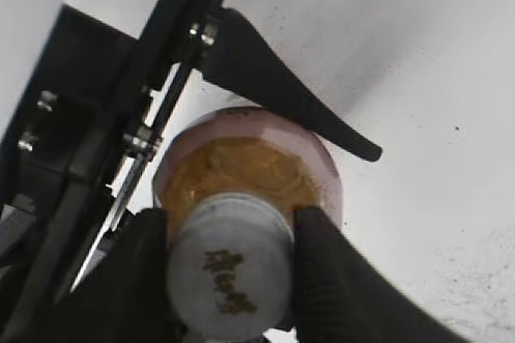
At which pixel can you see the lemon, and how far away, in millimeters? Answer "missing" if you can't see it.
missing
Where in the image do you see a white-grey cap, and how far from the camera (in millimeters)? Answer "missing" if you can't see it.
<230, 268>, 108mm
